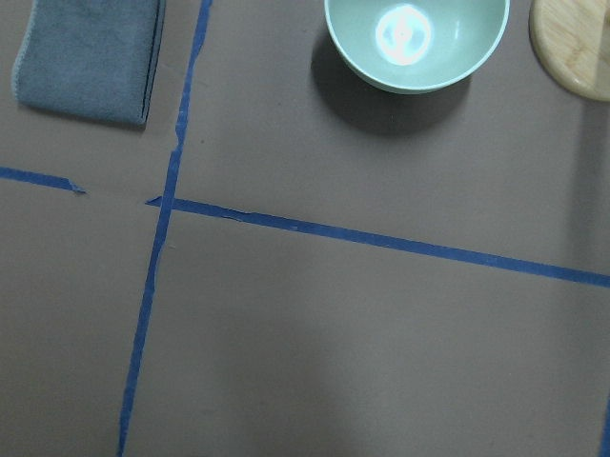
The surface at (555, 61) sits 14 inches from the camera.
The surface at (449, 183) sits 15 inches from the camera.
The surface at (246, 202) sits 15 inches from the camera.
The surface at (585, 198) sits 14 inches from the camera.
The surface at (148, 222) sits 15 inches from the camera.
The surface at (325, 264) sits 15 inches from the camera.
